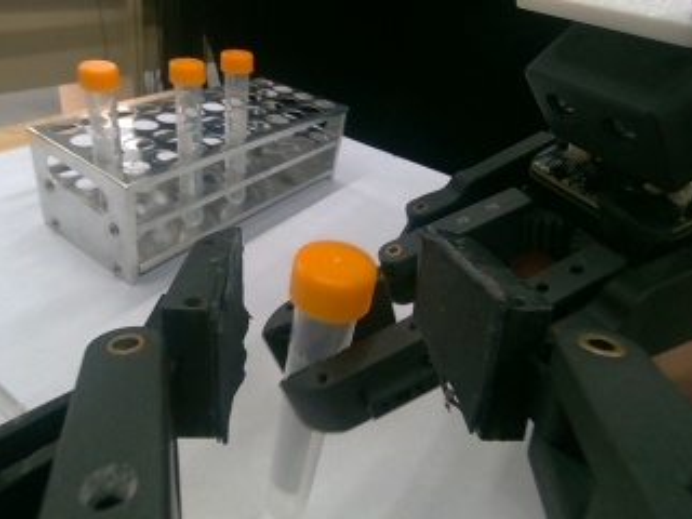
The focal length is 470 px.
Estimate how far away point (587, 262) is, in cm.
12.0
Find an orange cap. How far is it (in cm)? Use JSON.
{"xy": [336, 273], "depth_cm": 11.3}
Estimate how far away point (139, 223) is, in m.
0.285
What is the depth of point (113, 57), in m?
1.661
